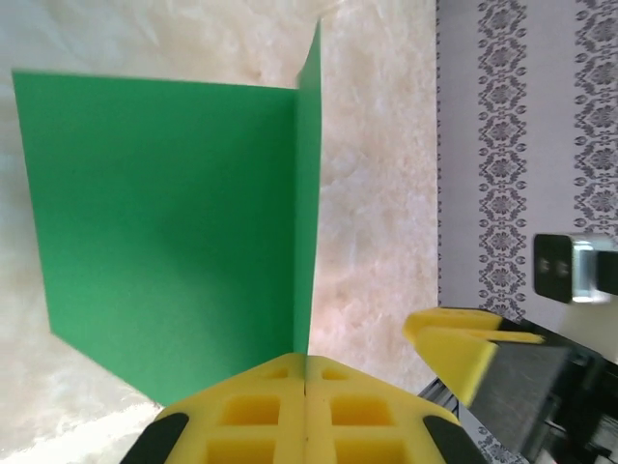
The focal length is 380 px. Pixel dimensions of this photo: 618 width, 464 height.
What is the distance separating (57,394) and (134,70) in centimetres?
17.4

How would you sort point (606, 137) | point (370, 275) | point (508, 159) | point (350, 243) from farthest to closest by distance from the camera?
point (508, 159) → point (606, 137) → point (370, 275) → point (350, 243)

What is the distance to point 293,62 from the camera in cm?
31.7

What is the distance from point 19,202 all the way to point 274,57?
0.21 m

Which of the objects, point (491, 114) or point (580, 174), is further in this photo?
point (491, 114)

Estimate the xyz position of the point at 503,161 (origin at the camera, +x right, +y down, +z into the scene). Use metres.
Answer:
(0.326, -0.119, 0.614)

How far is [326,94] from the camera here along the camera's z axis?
0.35 meters

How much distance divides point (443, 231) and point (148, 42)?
58.1 cm

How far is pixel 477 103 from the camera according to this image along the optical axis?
0.63 metres

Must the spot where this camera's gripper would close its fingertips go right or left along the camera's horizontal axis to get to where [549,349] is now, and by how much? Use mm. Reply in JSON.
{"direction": "right", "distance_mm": 111}

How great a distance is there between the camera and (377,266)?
43.7 centimetres

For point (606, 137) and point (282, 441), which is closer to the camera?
point (282, 441)

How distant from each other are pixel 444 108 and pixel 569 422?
0.59 m

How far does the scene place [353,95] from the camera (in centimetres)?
39.3

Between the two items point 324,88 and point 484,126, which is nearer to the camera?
point 324,88

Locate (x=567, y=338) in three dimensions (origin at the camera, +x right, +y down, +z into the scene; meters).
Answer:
(0.127, 0.049, 0.180)

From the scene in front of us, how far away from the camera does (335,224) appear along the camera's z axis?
368mm

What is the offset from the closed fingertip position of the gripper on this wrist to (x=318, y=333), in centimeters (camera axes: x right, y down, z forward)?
(1.3, 5.5, 25.5)

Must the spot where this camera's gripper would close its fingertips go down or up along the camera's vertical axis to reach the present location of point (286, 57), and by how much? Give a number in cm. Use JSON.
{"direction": "up", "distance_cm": 18.0}

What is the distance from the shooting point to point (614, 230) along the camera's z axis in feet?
1.75

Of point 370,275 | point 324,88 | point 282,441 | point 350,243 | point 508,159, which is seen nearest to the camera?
point 282,441

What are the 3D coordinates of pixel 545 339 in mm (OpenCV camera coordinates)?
(114, 49, 177)

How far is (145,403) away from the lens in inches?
8.59

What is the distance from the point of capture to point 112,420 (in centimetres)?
20.4

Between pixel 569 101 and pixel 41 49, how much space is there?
650 millimetres

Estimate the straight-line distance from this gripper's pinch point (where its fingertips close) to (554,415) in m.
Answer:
0.16

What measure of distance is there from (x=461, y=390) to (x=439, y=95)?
60.7cm
